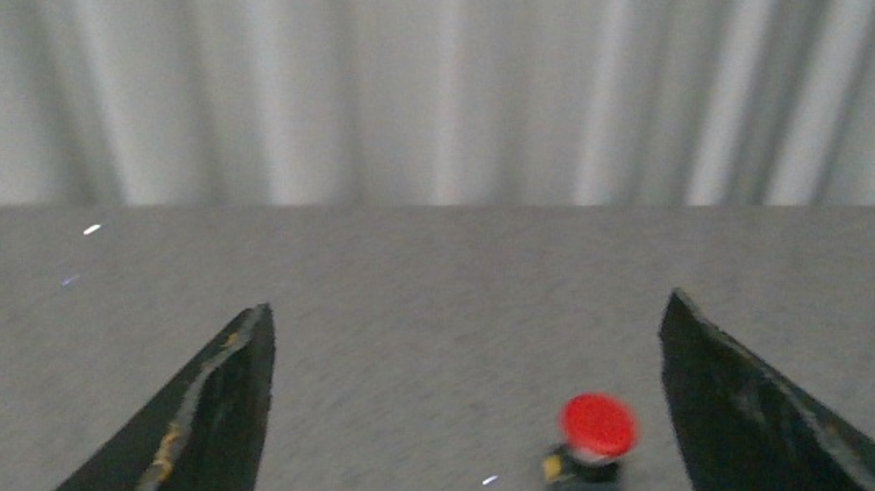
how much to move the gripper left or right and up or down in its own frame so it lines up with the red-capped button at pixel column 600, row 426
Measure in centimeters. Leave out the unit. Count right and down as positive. (9.5, 20.6)
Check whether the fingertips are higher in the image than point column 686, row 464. yes
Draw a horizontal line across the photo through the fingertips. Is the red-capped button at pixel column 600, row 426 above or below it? below
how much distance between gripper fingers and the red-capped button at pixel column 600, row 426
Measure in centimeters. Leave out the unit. 27.1
